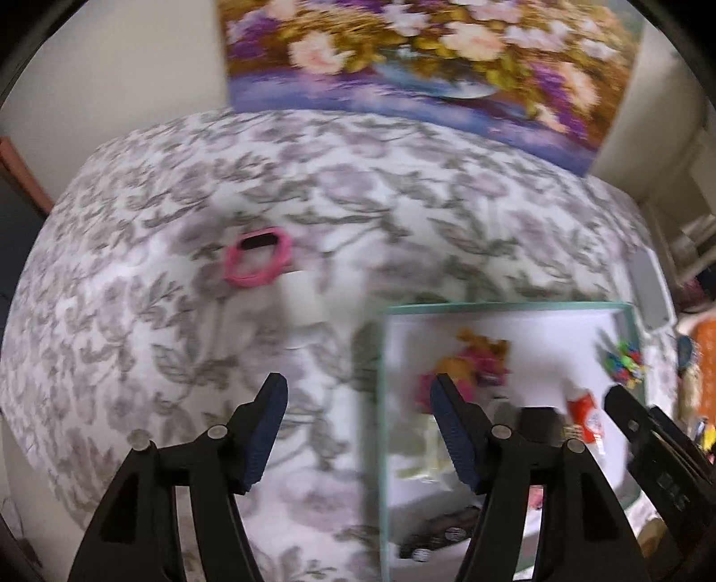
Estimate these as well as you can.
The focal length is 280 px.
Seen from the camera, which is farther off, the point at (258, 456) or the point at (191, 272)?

the point at (191, 272)

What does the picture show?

A gripper's dark fingers reach over a floral-covered table holding a pink wristband, a small white object and a green-rimmed bin of assorted small items, with a flower painting behind.

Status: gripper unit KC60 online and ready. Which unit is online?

Unit KC60

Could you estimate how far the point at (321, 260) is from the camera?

0.233 m

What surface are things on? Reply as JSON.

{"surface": "table with a white and grey floral covering"}

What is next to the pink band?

A small white object is next to the pink band.

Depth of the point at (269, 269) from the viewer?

0.218 m

